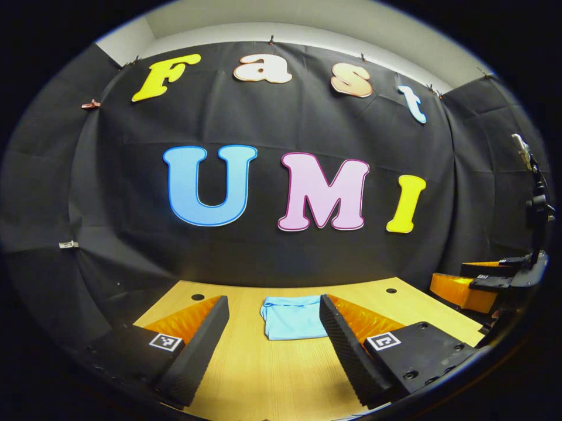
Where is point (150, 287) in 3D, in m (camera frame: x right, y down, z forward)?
(-0.572, 0.388, 0.611)

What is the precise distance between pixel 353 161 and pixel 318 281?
0.590 m

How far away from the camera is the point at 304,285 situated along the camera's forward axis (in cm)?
75.7

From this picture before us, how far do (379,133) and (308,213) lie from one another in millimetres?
498

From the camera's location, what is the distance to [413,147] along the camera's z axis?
682 millimetres

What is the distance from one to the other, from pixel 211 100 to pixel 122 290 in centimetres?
95.3

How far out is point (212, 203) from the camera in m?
0.622

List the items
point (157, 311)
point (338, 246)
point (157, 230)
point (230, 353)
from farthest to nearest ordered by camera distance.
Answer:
1. point (338, 246)
2. point (157, 230)
3. point (157, 311)
4. point (230, 353)

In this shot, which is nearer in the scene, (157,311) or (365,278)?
(157,311)

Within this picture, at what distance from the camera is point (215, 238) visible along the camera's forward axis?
65.9 centimetres

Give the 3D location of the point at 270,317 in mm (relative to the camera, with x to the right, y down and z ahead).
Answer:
(-30, 406, 533)

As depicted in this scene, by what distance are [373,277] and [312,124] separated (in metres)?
0.826

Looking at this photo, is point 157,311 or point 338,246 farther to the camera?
point 338,246

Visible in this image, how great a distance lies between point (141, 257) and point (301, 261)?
0.684 metres

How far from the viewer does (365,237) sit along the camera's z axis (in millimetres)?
736

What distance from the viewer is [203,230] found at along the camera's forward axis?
0.643m

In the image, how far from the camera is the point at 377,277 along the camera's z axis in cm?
79.7

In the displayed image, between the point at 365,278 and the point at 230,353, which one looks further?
the point at 365,278

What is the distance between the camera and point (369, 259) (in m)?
0.764

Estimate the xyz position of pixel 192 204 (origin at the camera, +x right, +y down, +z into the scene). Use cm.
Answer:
(-31.0, -2.6, 60.8)

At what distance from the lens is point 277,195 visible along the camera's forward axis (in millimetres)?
658

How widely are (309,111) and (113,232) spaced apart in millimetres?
960

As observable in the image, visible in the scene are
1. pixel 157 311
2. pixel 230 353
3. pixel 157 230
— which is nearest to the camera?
pixel 230 353
